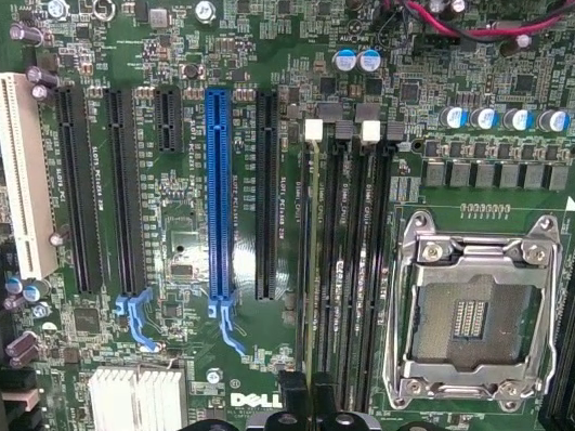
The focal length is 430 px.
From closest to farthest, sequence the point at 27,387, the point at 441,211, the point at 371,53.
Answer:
the point at 371,53 < the point at 441,211 < the point at 27,387

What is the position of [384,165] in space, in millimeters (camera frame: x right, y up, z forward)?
(41, 21, 181)

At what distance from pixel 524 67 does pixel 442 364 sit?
13.6cm

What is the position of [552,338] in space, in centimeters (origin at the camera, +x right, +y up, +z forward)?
(12.4, -5.7, 19.6)

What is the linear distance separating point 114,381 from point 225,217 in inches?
3.86

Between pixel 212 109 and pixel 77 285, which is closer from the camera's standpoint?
pixel 212 109

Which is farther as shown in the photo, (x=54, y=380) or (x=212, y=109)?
(x=54, y=380)

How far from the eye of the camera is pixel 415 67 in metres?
0.17

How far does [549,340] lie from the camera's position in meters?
0.20

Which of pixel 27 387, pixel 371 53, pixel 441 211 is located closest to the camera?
pixel 371 53

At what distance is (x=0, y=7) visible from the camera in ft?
0.56

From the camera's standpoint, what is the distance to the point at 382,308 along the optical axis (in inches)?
7.84

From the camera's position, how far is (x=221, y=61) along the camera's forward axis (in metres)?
0.17

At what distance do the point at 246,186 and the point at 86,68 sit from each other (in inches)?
3.20

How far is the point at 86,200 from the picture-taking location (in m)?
0.19

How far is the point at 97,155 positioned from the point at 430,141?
14.2 centimetres

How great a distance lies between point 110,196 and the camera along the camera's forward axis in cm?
18.9

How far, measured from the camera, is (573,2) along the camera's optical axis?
15.9 cm

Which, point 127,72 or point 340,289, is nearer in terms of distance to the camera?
point 127,72

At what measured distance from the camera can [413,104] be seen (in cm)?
17.7

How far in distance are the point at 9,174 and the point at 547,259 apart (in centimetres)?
23.2

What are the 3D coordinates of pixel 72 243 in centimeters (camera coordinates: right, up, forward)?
(-9.5, -1.2, 18.7)

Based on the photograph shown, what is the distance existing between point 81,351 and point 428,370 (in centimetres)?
17.0
